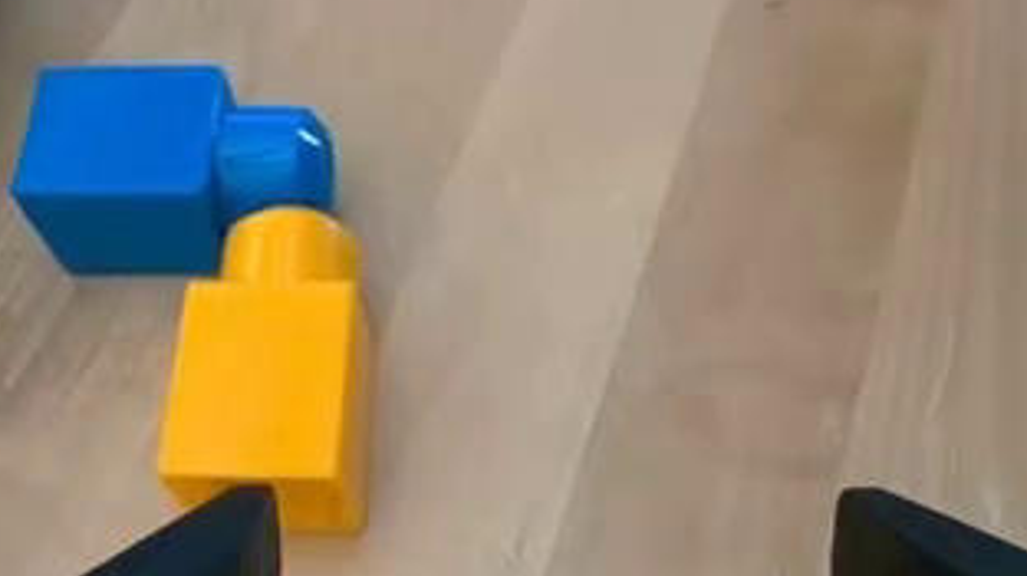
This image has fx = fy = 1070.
How wide is the blue studded brick at 139,166 from the gripper's point of view? (in m) A rough figure will do.
Answer: Approximately 0.04 m.
What's the as-the-crow-flies distance from the orange studded brick at 271,380 to the blue studded brick at 139,166? (in m) A rough figure will do.
Answer: Approximately 0.05 m.
how long the blue studded brick at 139,166 is? (in m) A rough figure will do.
Answer: Approximately 0.06 m.
